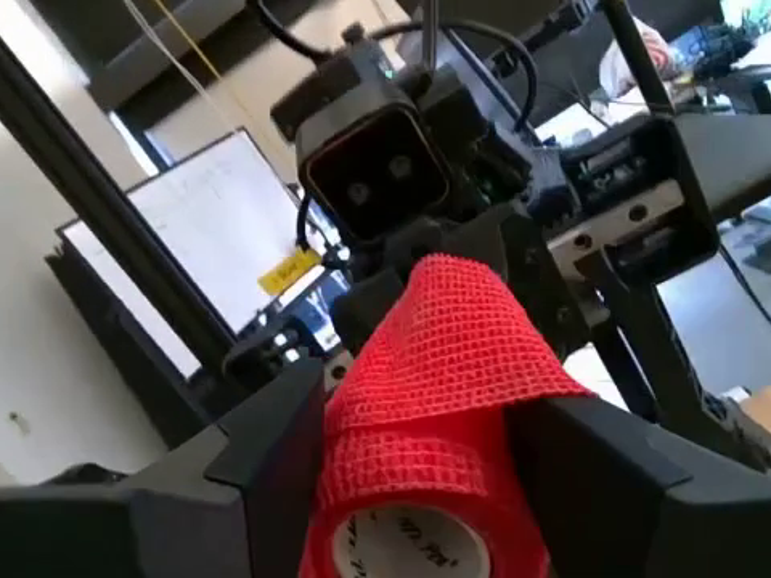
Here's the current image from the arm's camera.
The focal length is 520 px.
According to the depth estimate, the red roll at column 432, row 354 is 101 millimeters from the camera.
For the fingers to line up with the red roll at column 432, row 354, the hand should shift 2 millimeters to the right.
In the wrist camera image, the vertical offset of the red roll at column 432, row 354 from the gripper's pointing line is 9 millimeters up.
